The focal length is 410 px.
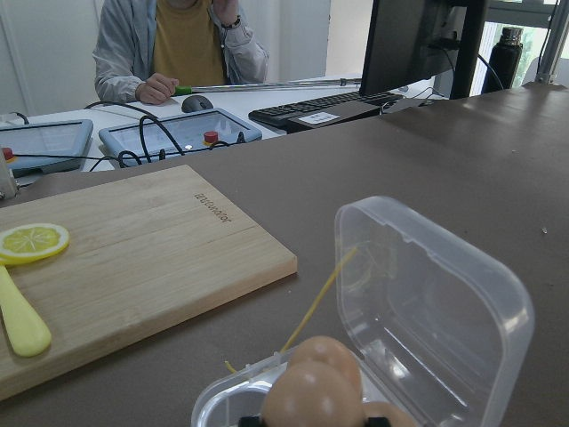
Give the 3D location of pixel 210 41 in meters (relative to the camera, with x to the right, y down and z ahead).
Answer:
(-0.260, -0.607, 1.439)

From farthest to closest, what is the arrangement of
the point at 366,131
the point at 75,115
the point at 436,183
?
1. the point at 75,115
2. the point at 366,131
3. the point at 436,183

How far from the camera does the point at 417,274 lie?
0.772ft

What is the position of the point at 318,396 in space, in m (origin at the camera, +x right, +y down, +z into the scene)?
(0.012, 0.066, 0.151)

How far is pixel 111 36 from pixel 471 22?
1.10m

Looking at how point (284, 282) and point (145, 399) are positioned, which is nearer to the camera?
point (145, 399)

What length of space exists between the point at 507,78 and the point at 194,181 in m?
0.94

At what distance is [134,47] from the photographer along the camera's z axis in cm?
138.9

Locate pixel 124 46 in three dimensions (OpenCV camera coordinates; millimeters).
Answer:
(-535, -563, 1373)

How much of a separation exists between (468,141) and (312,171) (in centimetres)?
28.7

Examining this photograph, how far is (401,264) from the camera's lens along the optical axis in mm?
235

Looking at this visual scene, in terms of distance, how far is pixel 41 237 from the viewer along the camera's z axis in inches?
14.25

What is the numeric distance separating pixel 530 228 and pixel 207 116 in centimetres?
74.2

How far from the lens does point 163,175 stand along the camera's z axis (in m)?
0.49

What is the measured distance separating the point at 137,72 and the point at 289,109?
26.74 inches

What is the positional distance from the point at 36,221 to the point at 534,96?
3.279 ft

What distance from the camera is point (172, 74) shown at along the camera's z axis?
1437 millimetres

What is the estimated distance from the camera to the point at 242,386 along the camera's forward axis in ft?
0.75

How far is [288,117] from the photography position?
98.3cm

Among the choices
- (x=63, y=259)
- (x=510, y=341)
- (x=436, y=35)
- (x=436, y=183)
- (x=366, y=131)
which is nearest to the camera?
(x=510, y=341)

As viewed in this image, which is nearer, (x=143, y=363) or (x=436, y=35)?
(x=143, y=363)

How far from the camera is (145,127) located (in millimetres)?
908

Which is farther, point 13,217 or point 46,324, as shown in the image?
point 13,217
